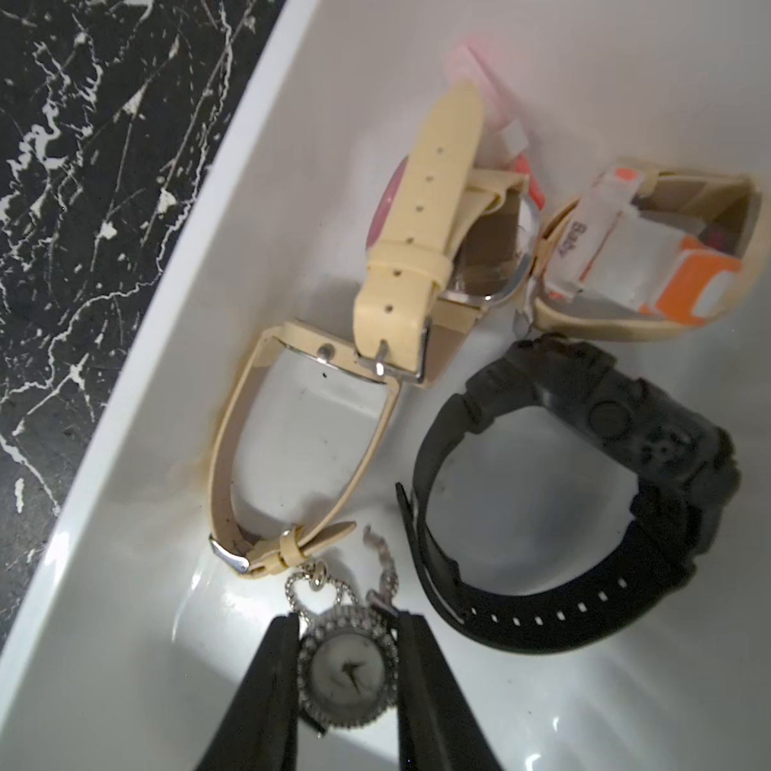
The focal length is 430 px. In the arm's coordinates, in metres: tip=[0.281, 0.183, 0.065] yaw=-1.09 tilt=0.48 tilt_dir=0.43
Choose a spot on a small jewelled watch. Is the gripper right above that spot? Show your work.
Small jewelled watch: at (345, 674)
Going straight down, the gripper lands at: (376, 639)
Error right in the picture ≈ -0.006 m
Error up in the picture ≈ -0.001 m
Picture right, in the arm's axes = (cos(yaw), sin(yaw)) = (cos(-1.09), sin(-1.09)) = (0.462, -0.887)
Picture up, in the arm's axes = (-sin(yaw), cos(yaw)) = (0.887, 0.462)
Move = error right × picture right + error up × picture up = -0.006 × (0.462, -0.887) + (-0.001) × (0.887, 0.462) = (-0.004, 0.005) m
Goal = tip + move = (0.281, 0.183) + (-0.004, 0.005) = (0.277, 0.188) m
Distance to move = √((-0.004)² + 0.005²) = 0.006 m
Lined up (within 0.02 m)? 0.006 < 0.02, so yes
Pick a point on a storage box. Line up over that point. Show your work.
Storage box: at (152, 426)
Going straight down, the gripper lands at: (376, 639)
Error right in the picture ≈ -0.048 m
Error up in the picture ≈ 0.043 m
Picture right, in the arm's axes = (cos(yaw), sin(yaw)) = (cos(-1.09), sin(-1.09)) = (0.462, -0.887)
Picture up, in the arm's axes = (-sin(yaw), cos(yaw)) = (0.887, 0.462)
Move = error right × picture right + error up × picture up = -0.048 × (0.462, -0.887) + 0.043 × (0.887, 0.462) = (0.016, 0.062) m
Goal = tip + move = (0.281, 0.183) + (0.016, 0.062) = (0.297, 0.245) m
Distance to move = √(0.016² + 0.062²) = 0.064 m
Lined up before moving (within 0.02 m)? 0.064 ≥ 0.02, so no
